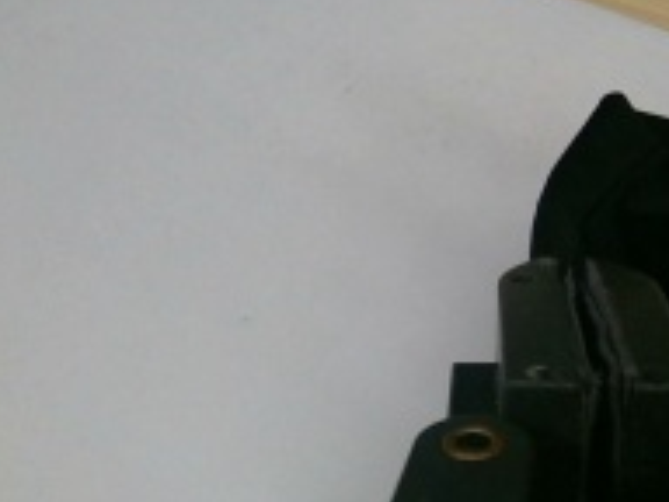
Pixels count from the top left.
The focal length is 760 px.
Question: Camera-to-spot at (329,371) range? I need it in centimetres. Round it. Just the number.
Answer: 17

Question: Work out how far the spot at (43,92) is from the spot at (381,468). I need it in centimetres. Round it. Just the number.
Answer: 17

Question: Camera distance of the spot at (175,402)? I need it in centimetres. Round it. Just the number.
Answer: 17

Question: What's the z-distance of the spot at (26,305) from the camera? I need it in centimetres. Round it. Just the number.
Answer: 20

Question: Where along the depth axis is the spot at (381,468), counting from the camera? I need it in centimetres. Round it. Just the number.
Answer: 15

